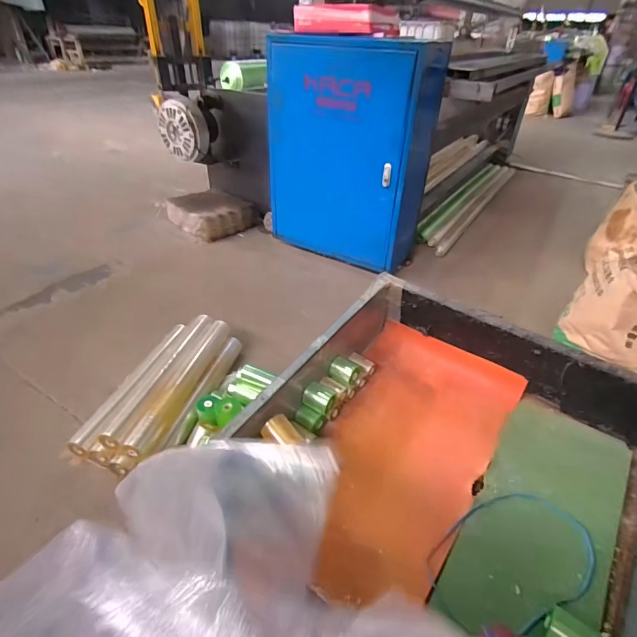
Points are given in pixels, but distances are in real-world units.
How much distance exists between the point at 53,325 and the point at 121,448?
2.691ft

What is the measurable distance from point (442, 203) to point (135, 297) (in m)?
1.83

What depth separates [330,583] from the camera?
814 mm

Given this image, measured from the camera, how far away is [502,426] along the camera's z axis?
101.3cm

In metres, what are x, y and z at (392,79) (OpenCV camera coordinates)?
(0.255, -0.821, 1.353)

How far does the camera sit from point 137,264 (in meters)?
1.88

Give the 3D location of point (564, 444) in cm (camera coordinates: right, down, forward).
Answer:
(60.7, 31.1, 96.9)

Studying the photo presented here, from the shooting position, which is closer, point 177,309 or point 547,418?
point 547,418

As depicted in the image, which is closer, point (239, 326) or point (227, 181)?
point (239, 326)

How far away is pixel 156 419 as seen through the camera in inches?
40.24

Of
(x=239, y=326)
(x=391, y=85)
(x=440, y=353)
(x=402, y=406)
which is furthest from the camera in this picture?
(x=239, y=326)

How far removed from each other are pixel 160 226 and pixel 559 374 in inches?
78.82

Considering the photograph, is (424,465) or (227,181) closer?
(424,465)

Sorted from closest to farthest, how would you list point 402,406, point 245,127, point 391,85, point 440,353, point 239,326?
point 402,406 → point 440,353 → point 391,85 → point 239,326 → point 245,127

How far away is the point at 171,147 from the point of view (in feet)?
6.70

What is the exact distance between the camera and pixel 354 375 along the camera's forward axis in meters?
1.10

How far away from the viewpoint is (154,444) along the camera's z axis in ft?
3.29

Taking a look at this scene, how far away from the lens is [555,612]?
0.72 meters

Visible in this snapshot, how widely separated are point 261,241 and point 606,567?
6.177ft

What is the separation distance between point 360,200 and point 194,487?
4.515 feet

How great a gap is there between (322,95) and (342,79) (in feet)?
0.34

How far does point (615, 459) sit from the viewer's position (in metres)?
0.94

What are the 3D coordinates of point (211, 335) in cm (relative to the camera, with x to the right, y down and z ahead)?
(-35.4, 5.5, 130.6)
